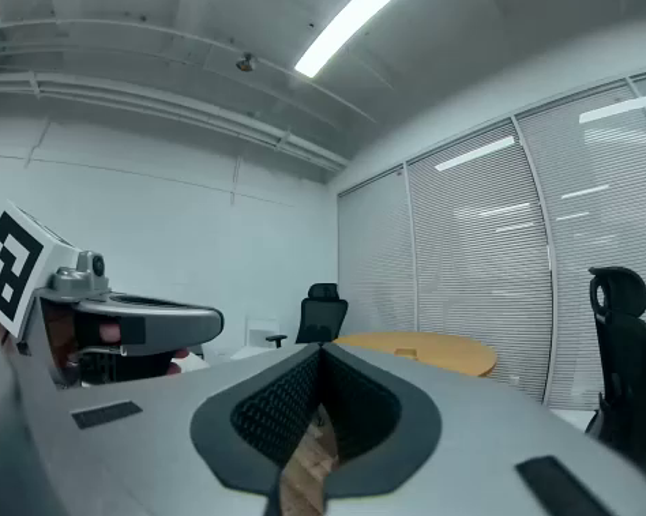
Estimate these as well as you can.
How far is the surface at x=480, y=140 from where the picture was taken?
118.9 centimetres
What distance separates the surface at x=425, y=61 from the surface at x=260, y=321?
317.0 centimetres
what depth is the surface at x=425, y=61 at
144.9 centimetres
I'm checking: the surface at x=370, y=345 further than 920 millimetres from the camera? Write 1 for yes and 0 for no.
1
